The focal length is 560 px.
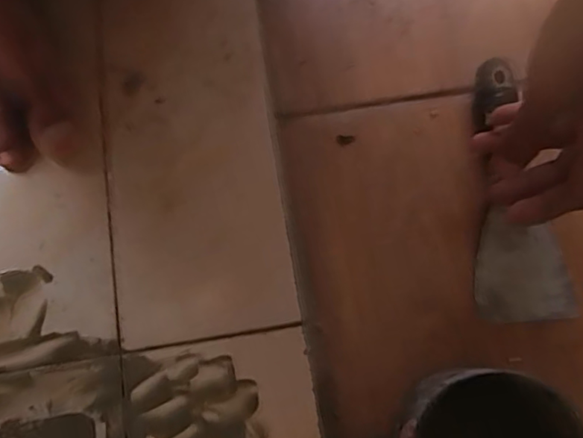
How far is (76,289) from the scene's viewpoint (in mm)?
379

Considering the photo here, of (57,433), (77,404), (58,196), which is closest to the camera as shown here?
(57,433)

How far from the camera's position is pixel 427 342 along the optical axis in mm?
404

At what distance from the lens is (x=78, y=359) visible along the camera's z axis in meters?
0.366

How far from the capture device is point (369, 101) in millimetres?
451

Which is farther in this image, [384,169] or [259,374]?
[384,169]

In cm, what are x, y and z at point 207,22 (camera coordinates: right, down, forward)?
(-6.4, -15.2, 43.5)

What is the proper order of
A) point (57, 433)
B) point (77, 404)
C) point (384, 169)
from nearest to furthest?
point (57, 433), point (77, 404), point (384, 169)

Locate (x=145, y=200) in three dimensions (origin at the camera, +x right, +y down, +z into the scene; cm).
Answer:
(-10.2, -1.3, 39.6)

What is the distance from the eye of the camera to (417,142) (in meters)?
0.441

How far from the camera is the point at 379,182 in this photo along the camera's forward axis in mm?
437

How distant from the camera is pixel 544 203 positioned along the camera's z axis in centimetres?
36.0

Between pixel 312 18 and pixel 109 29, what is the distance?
0.165 meters

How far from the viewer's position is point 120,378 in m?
0.362

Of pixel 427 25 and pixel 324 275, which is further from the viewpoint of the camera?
pixel 427 25

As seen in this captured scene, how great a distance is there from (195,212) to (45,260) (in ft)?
0.345

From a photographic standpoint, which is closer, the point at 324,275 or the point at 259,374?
the point at 259,374

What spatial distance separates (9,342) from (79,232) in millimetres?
83

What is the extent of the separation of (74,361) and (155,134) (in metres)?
0.164

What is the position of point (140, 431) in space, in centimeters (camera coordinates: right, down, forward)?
(-9.4, 13.3, 35.3)

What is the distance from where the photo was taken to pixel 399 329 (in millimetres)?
407

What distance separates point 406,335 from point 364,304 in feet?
0.122

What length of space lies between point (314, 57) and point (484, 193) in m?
0.179
